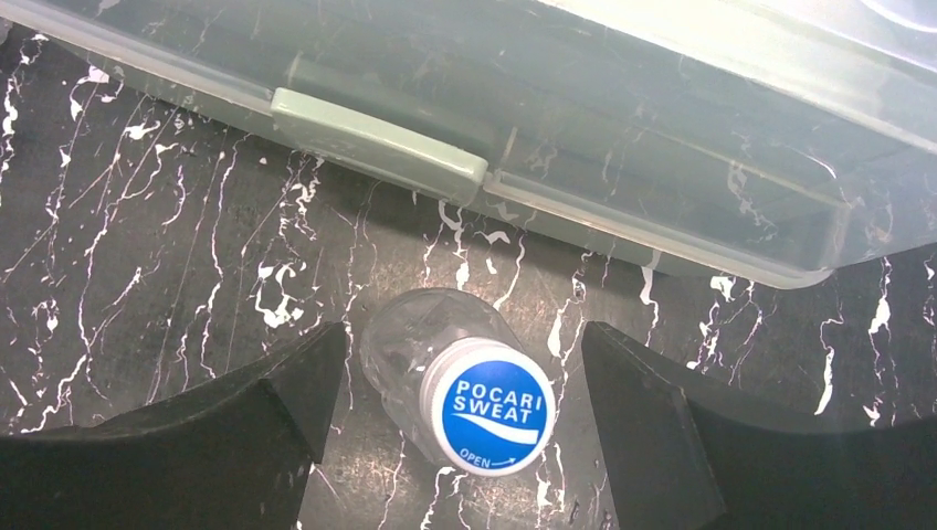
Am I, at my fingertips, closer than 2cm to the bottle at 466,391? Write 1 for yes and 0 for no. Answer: 0
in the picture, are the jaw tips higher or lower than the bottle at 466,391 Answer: higher
